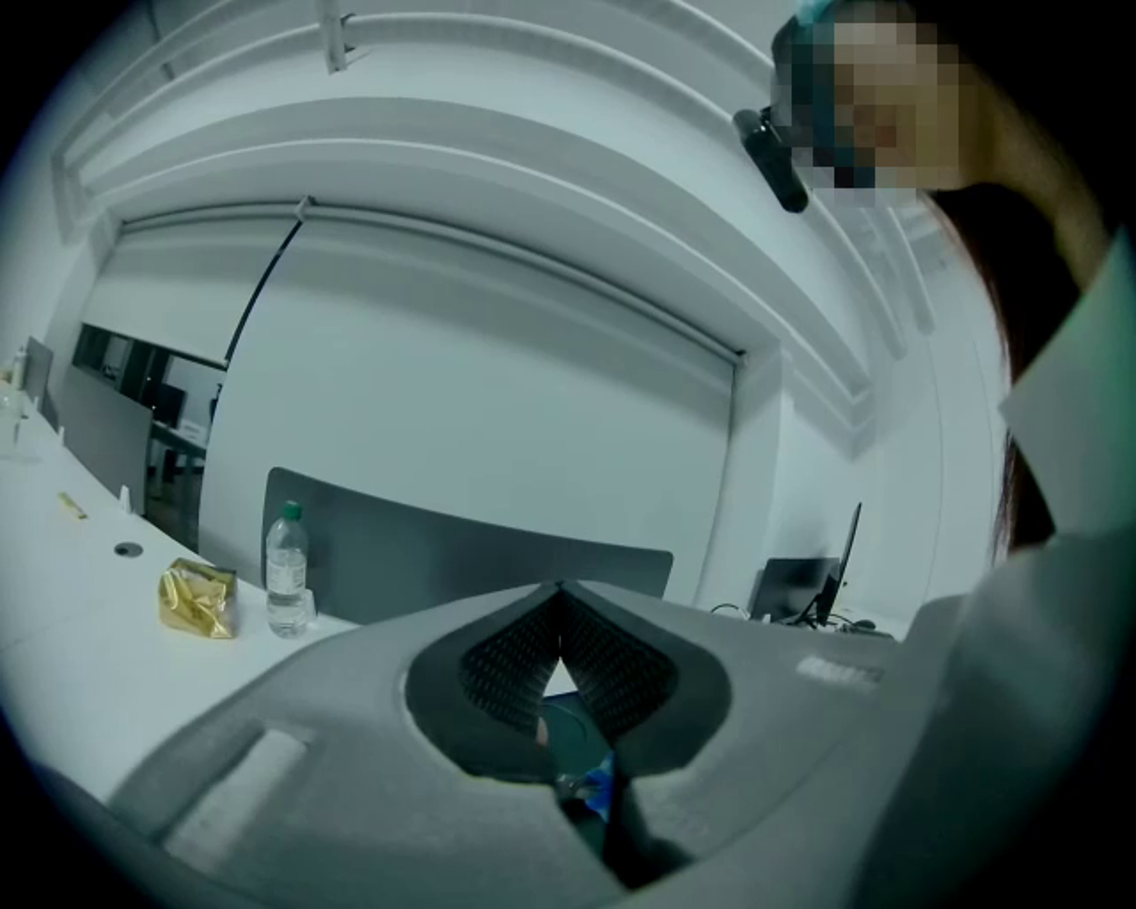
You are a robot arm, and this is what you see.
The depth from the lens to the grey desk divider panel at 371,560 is 38.1 cm.
